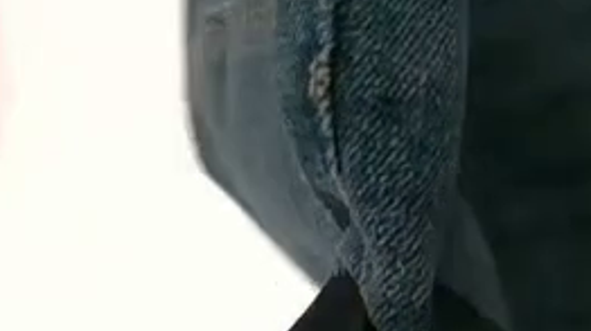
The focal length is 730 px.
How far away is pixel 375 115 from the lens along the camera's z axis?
0.093 metres

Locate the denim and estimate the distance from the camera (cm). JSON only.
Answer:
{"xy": [377, 284], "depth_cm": 9.2}

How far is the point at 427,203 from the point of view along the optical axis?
0.305ft

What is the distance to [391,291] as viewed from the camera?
91 millimetres

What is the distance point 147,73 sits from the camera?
0.358 meters

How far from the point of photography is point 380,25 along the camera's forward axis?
0.093 m

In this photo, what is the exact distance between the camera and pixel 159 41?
1.159 feet

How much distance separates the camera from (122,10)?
0.365 metres

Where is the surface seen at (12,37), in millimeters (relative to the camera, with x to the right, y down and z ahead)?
(-157, -71, 411)

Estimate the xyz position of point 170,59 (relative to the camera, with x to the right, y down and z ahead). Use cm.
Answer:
(-5.9, -5.0, 35.1)

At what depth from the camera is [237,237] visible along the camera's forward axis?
0.335m
